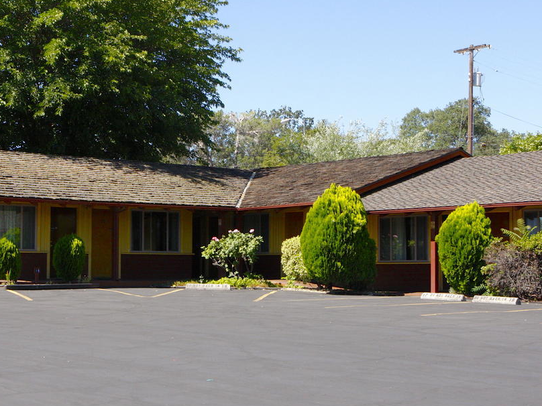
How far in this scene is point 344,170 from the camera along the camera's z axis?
30331mm

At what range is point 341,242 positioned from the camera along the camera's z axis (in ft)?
77.6

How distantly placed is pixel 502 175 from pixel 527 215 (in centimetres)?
243

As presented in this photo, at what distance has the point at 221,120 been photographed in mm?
73897

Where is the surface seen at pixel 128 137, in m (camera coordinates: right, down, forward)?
(-6.50, -2.98, 38.16)

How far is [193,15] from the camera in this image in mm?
39663

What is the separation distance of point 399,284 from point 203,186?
842cm

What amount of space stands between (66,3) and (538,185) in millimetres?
20816

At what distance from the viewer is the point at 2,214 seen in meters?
25.2

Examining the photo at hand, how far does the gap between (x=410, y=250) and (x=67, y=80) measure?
1590 centimetres

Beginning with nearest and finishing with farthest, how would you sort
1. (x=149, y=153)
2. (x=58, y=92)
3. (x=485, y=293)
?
1. (x=485, y=293)
2. (x=58, y=92)
3. (x=149, y=153)

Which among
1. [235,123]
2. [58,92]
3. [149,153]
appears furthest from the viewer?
[235,123]

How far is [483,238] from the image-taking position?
21894 millimetres

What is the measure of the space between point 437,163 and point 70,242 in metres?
13.0

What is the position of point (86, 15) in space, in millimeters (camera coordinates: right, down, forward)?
(-7604, -7744, 34355)

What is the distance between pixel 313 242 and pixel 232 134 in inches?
2023

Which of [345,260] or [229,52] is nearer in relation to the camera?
[345,260]

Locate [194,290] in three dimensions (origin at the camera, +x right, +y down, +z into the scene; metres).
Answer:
(-2.23, 2.56, 24.59)

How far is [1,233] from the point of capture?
2516cm

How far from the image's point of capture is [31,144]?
36839mm

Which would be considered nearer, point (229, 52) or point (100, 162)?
point (100, 162)

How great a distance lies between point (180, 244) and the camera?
95.1 ft

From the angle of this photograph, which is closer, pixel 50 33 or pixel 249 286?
pixel 249 286
